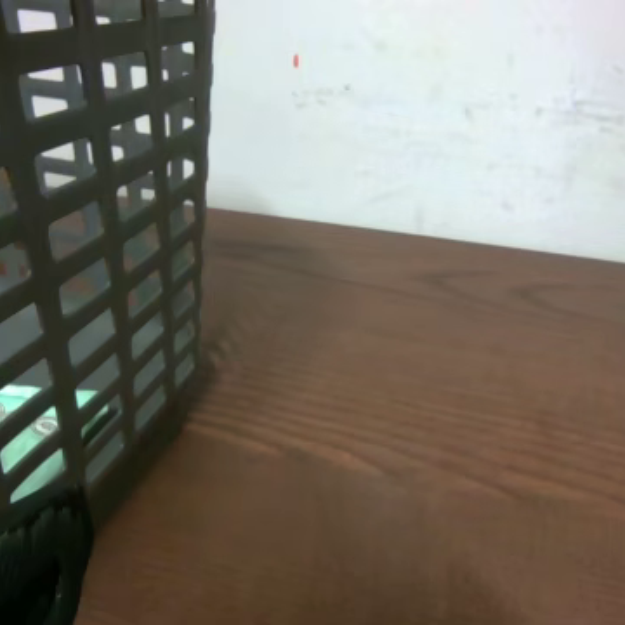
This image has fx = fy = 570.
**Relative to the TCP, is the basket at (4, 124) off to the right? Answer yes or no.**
No

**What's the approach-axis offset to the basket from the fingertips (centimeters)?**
8.1 cm

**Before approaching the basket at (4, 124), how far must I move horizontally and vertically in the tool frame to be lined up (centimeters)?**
Left: 9.1 cm, up: 5.2 cm

